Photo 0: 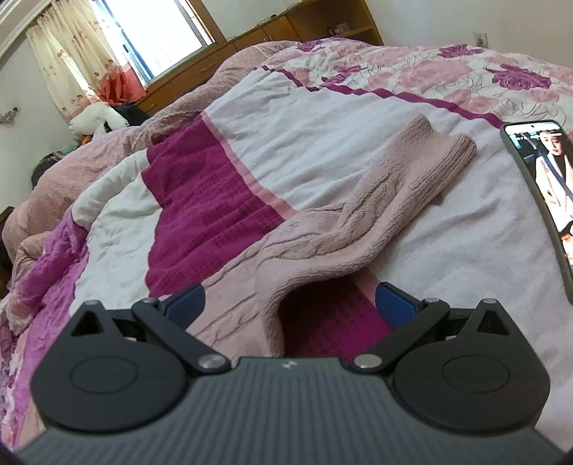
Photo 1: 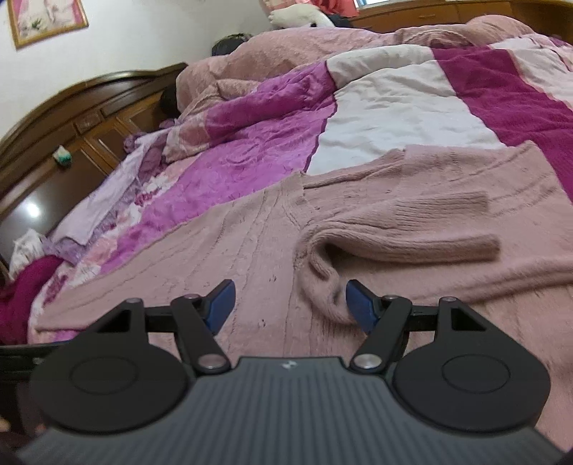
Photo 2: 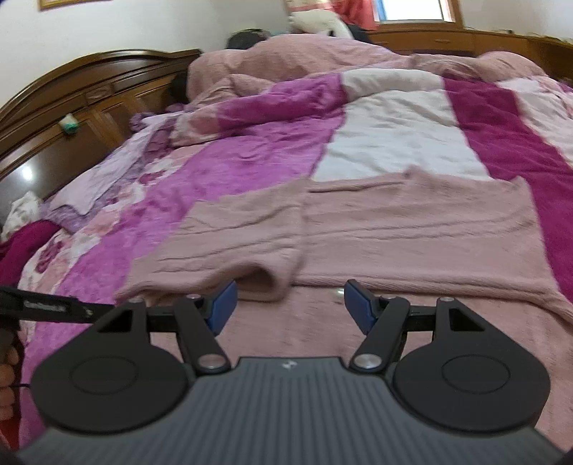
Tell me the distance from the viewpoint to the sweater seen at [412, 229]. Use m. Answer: 0.258m
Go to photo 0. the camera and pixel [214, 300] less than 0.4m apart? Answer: yes
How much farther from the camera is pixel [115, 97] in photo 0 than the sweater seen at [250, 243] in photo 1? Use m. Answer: 1.493m
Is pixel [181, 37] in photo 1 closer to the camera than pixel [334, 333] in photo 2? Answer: no
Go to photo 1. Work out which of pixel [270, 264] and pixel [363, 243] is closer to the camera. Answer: pixel [363, 243]
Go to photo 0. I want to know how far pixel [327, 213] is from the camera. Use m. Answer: 0.203m
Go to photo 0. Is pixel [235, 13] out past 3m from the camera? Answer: no
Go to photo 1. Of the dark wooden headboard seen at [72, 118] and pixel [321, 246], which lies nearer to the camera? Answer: pixel [321, 246]
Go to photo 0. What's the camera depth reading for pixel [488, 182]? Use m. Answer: 0.159m
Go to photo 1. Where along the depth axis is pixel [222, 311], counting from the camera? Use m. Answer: 0.107m
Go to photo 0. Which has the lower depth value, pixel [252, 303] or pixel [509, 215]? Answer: pixel [509, 215]
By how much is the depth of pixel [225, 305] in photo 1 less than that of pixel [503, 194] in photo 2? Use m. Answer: 0.137m
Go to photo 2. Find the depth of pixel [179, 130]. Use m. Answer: 0.842m
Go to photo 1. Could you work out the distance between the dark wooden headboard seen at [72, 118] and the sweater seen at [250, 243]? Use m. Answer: 1.415m
